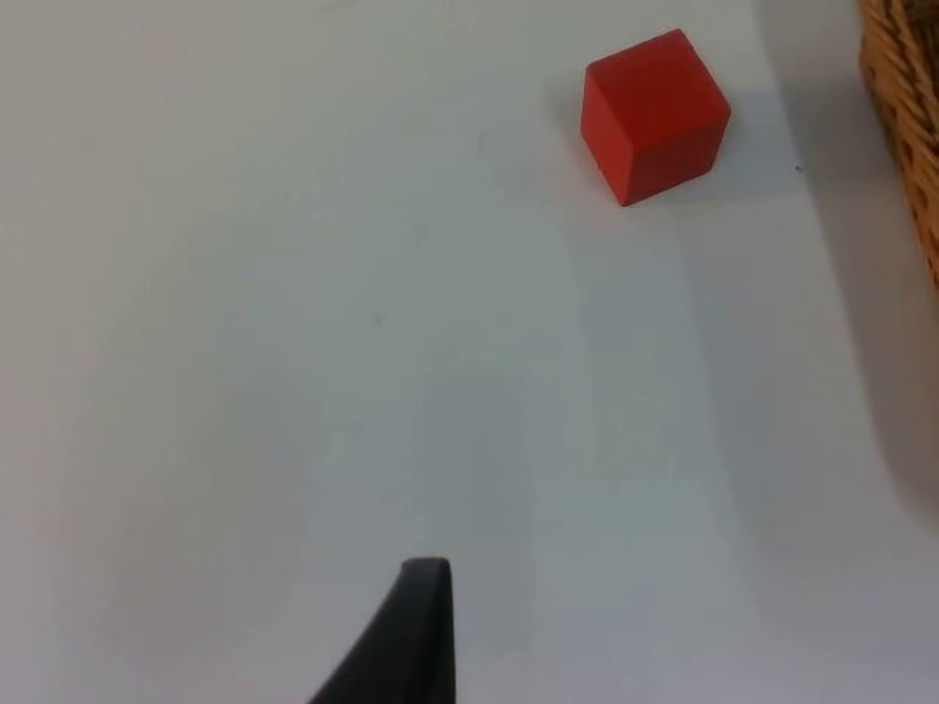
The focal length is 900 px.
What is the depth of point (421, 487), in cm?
38.5
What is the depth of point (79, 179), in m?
0.45
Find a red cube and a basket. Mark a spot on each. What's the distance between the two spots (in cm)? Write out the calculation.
Red cube: pixel (656, 113), depth ≈ 39.2 cm
Basket: pixel (901, 28), depth ≈ 37.7 cm
Difference in the image plane ≈ 10.3 cm
Depth difference = 39.2 - 37.7 = 1.5 cm
Straight-line distance = sqrt(difference in the image plane^2 + depth difference^2) = sqrt(10.3^2 + 1.5^2) = 10.4 cm
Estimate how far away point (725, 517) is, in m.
0.37
